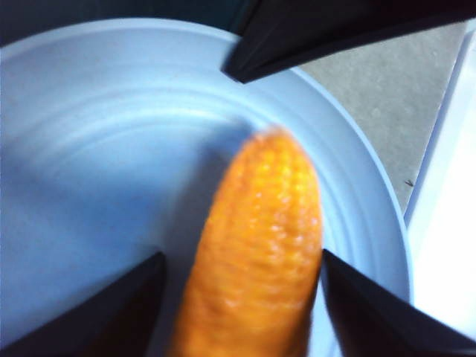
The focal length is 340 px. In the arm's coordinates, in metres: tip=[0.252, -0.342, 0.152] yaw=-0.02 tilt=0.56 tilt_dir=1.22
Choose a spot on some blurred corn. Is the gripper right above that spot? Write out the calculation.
Blurred corn: at (256, 246)
Where the gripper would land: (246, 260)
Offset right in the image ≈ 0.000 m
Offset up in the image ≈ 0.005 m
Image right, in the arm's axes = (cos(yaw), sin(yaw)) = (cos(-0.02), sin(-0.02)) = (1.000, -0.020)
Image up, in the arm's axes = (-sin(yaw), cos(yaw)) = (0.020, 1.000)
Move = offset right × image right + offset up × image up = 0.000 × (1.000, -0.020) + 0.005 × (0.020, 1.000) = (0.000, 0.005) m
New position = tip + move = (0.252, -0.342) + (0.000, 0.005) = (0.252, -0.337) m
Length of the move = √(0.000² + 0.005²) = 0.005 m
Lined up (within 0.02 m)? 0.005 < 0.02, so yes
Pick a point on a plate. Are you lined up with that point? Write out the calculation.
Plate: at (90, 149)
Where the gripper would land: (246, 260)
Offset right in the image ≈ -0.058 m
Offset up in the image ≈ 0.041 m
Image right, in the arm's axes = (cos(yaw), sin(yaw)) = (cos(-0.02), sin(-0.02)) = (1.000, -0.020)
Image up, in the arm's axes = (-sin(yaw), cos(yaw)) = (0.020, 1.000)
Move = offset right × image right + offset up × image up = -0.058 × (1.000, -0.020) + 0.041 × (0.020, 1.000) = (-0.057, 0.042) m
New position = tip + move = (0.252, -0.342) + (-0.057, 0.042) = (0.195, -0.300) m
Length of the move = √((-0.057)² + 0.042²) = 0.071 m
Lined up (within 0.02 m)? 0.071 ≥ 0.02, so no
